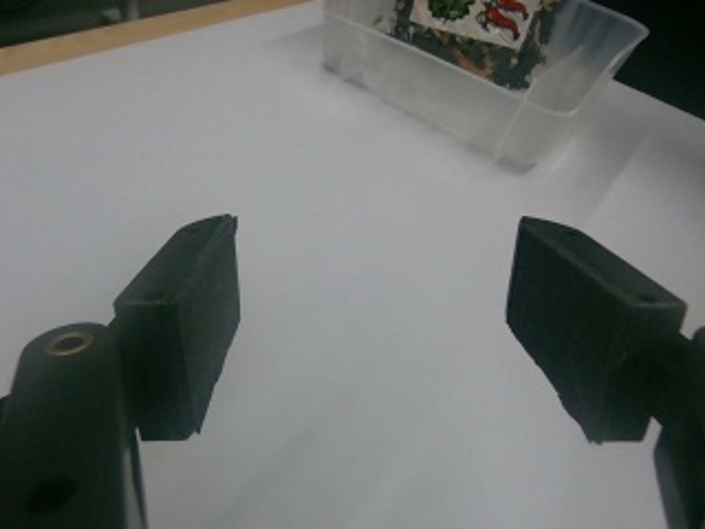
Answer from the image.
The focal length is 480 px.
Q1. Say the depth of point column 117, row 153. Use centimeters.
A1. Maybe 29.9 centimeters.

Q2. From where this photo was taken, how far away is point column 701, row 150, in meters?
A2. 0.467 meters.

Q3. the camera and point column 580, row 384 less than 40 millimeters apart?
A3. no

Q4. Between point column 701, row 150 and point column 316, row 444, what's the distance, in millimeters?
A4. Just about 481 millimeters.

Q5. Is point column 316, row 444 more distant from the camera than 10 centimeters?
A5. yes

